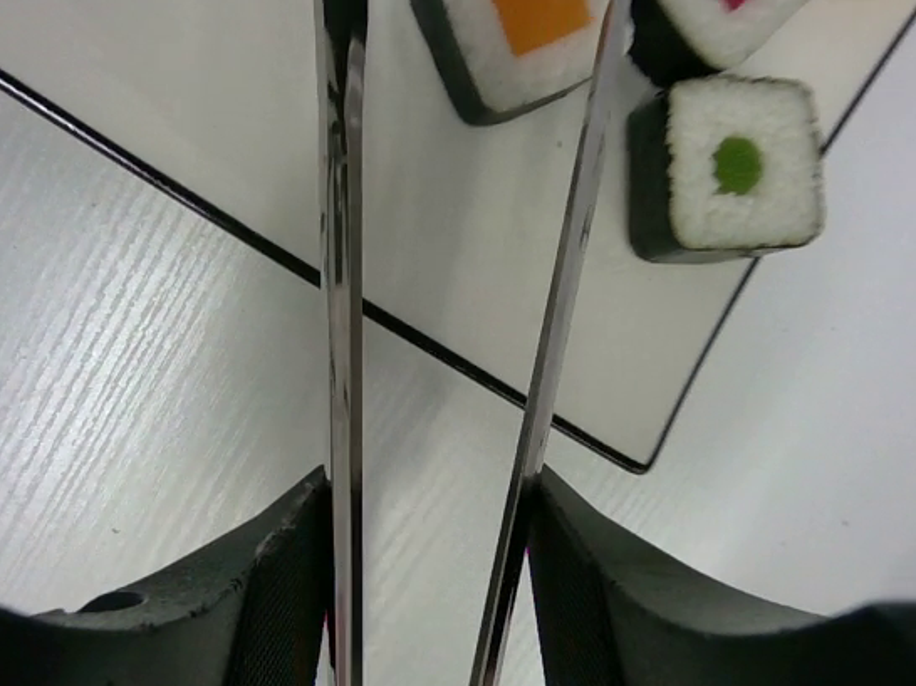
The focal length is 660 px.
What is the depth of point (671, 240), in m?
0.163
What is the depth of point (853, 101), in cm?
19.9
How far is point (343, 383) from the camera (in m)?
0.179
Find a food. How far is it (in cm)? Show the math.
Location: (722, 148)
Endpoints: (628, 173), (819, 163)
Apparent span = √((819 − 628)² + (173 − 163)²) = 191 px
True span ≈ 4.6 cm
Depth = focal length × true span ÷ apparent span = 660 × 4.6 ÷ 191 = 15.9 cm
